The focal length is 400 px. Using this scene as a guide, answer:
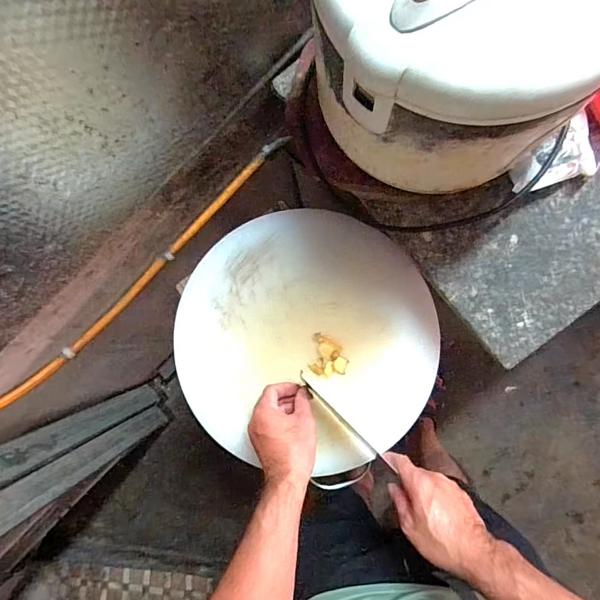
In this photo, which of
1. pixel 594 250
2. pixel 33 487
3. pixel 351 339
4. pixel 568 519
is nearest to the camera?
pixel 594 250

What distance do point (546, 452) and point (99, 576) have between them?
4.557 ft

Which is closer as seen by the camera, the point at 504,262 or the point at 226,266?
the point at 504,262

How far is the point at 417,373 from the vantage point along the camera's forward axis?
0.578 m

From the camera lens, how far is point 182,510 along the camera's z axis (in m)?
1.298

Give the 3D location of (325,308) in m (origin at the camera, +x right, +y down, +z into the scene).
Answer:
(0.037, 0.012, 0.587)

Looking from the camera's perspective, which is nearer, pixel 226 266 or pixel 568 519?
pixel 226 266

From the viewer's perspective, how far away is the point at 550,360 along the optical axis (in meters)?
1.215

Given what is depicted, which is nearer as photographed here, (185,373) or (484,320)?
(484,320)

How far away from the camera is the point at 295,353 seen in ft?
1.874

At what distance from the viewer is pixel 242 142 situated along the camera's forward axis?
61.5cm

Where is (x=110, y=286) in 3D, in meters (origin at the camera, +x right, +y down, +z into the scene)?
(-0.302, -0.021, 0.639)

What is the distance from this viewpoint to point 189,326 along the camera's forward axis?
56.3 centimetres

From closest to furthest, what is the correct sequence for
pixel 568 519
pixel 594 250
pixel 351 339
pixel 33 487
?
pixel 594 250 → pixel 351 339 → pixel 33 487 → pixel 568 519

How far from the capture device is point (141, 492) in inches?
50.53

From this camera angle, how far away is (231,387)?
1.847 ft

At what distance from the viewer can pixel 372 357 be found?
587 mm

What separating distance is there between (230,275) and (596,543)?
1376 mm

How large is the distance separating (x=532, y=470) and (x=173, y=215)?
4.108 ft

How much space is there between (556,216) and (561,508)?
3.698 feet

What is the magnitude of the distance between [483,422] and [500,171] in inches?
39.36

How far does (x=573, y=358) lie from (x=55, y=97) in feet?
4.569

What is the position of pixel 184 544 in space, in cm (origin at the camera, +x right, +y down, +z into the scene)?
(-36.7, 77.8, 127.9)
